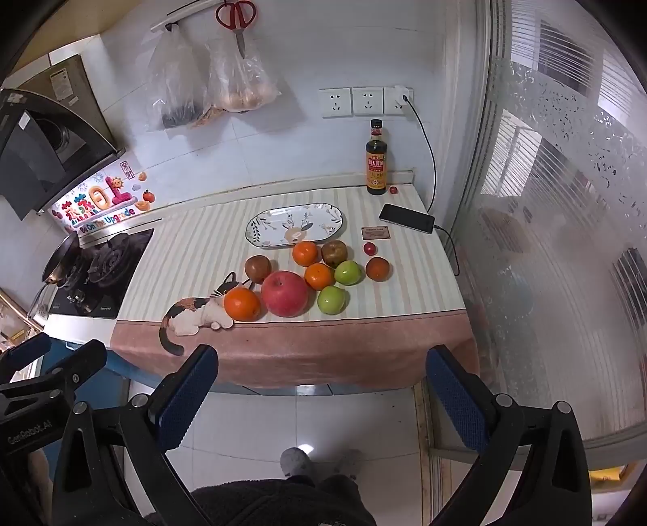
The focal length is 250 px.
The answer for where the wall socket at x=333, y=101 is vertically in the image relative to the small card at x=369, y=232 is up.
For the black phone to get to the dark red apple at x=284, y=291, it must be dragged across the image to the left.
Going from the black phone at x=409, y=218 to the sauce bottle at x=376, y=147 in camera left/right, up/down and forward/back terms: 9.6 cm to the left, 19.6 cm up and 4.0 cm back.
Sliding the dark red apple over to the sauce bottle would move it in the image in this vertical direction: up.
